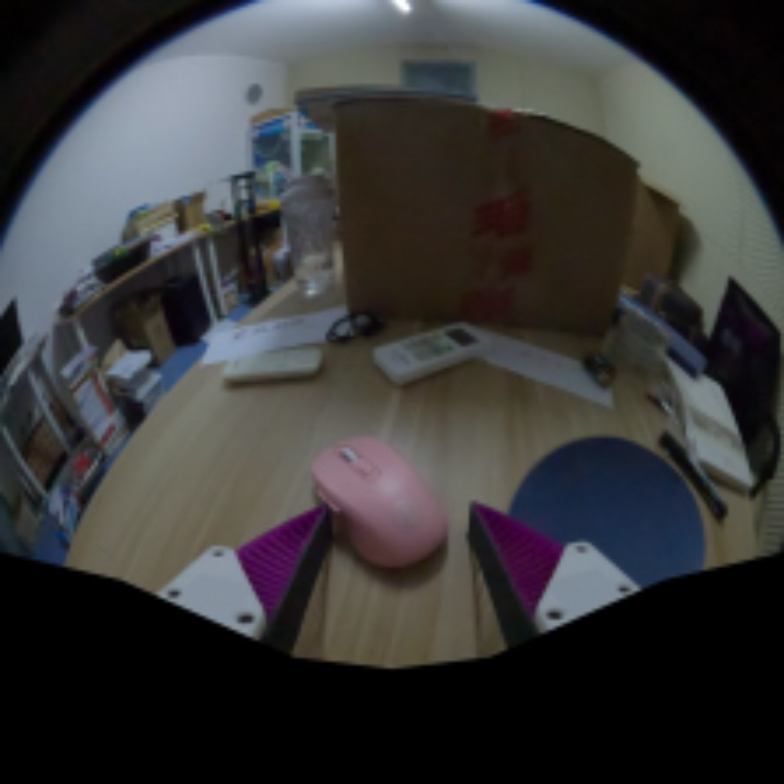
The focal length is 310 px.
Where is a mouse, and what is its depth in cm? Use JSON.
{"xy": [390, 516], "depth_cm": 16.0}
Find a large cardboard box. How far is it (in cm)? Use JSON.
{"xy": [449, 211], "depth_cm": 31.5}
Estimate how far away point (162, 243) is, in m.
1.462
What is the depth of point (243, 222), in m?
2.011
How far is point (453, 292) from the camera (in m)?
0.386
